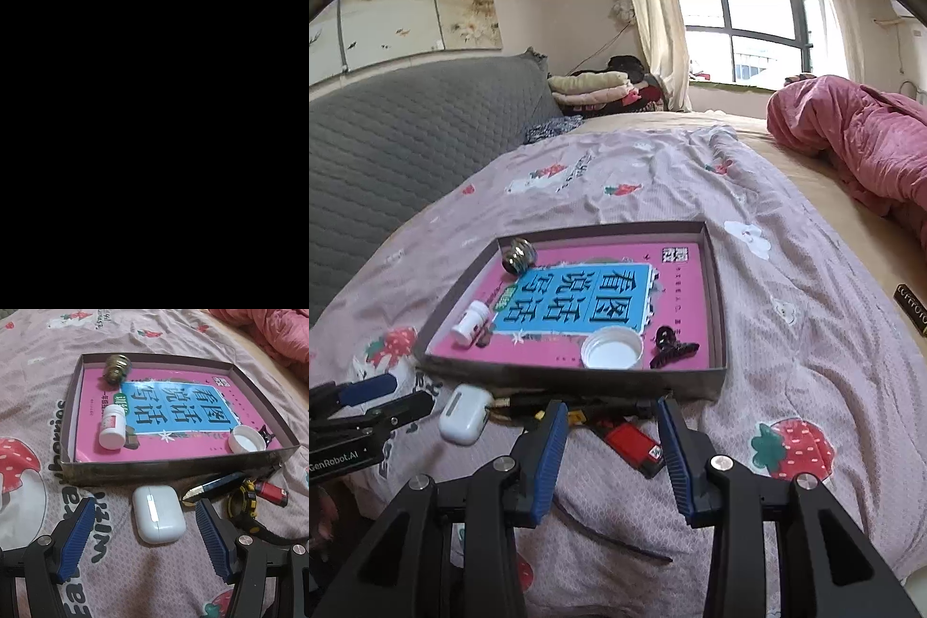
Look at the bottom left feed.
the white pill bottle @ (113,431) span across:
0.026 metres
